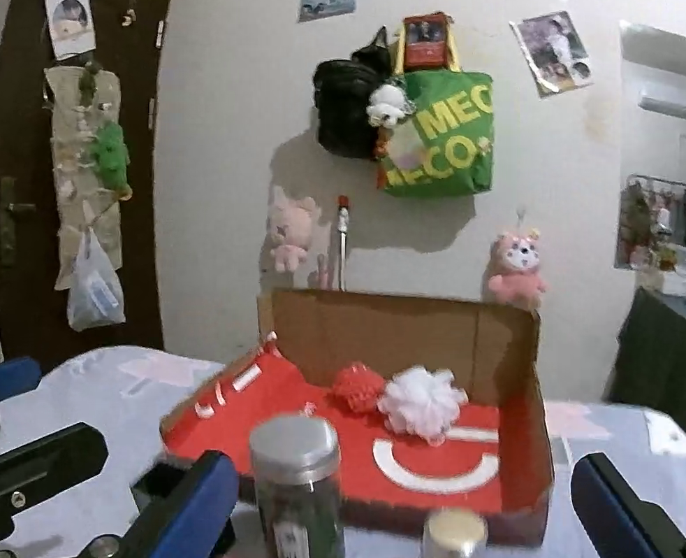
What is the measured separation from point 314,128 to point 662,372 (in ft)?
4.37

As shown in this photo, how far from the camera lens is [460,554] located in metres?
0.21

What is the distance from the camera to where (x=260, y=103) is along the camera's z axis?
1.49 metres

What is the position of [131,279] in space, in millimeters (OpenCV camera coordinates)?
(-854, -22, 1596)

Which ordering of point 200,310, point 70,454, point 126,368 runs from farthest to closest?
point 200,310, point 126,368, point 70,454

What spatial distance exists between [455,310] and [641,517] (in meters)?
0.46

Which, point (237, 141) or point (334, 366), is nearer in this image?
point (334, 366)

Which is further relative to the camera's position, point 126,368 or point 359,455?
point 126,368

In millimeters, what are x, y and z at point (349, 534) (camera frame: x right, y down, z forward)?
(0, 208, 310)

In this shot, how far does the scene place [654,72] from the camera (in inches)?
40.99

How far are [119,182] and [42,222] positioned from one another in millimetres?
332

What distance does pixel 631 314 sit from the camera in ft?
3.93

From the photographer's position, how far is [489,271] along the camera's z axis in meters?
1.35

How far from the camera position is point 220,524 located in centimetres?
9.4

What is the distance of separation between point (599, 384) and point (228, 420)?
1327mm

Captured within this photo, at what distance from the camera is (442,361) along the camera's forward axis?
533 mm

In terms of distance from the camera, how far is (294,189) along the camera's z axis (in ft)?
4.93

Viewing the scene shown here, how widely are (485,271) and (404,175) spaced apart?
420 millimetres

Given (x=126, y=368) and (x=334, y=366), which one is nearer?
(x=334, y=366)

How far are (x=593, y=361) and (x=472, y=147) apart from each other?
32.55 inches

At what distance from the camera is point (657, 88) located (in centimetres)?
104.9

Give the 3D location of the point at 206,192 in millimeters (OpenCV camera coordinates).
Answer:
(-537, -345, 1616)

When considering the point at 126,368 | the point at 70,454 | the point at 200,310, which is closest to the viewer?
the point at 70,454
